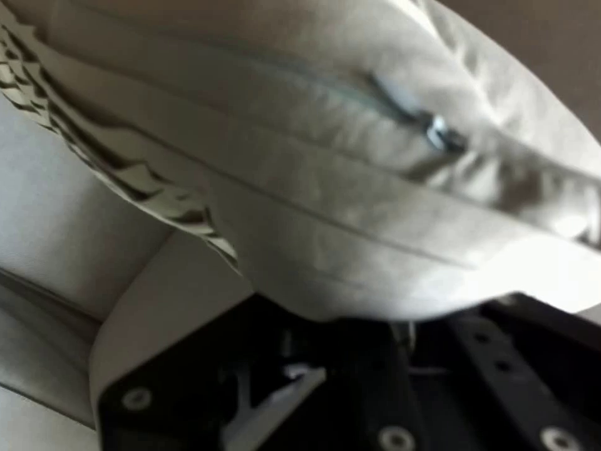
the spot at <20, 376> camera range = 46 centimetres
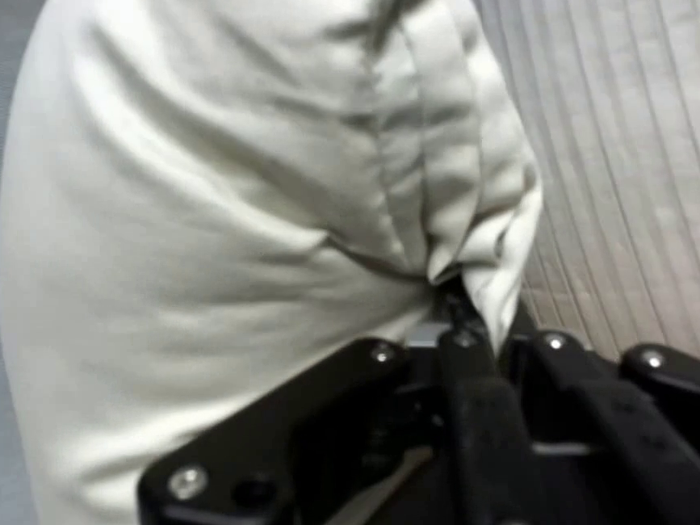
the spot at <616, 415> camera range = 9 centimetres
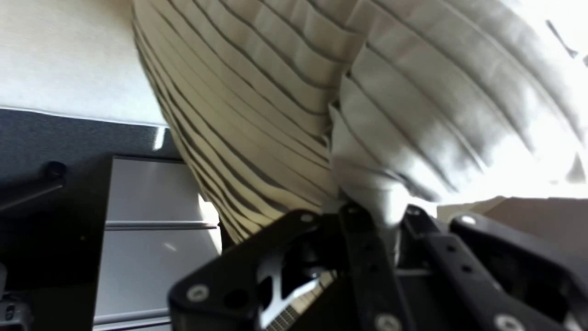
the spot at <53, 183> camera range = 126 centimetres
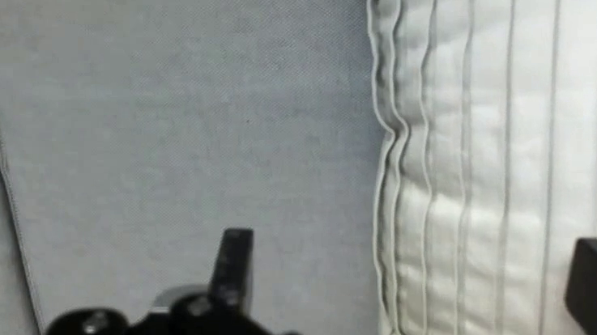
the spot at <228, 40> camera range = 32 centimetres
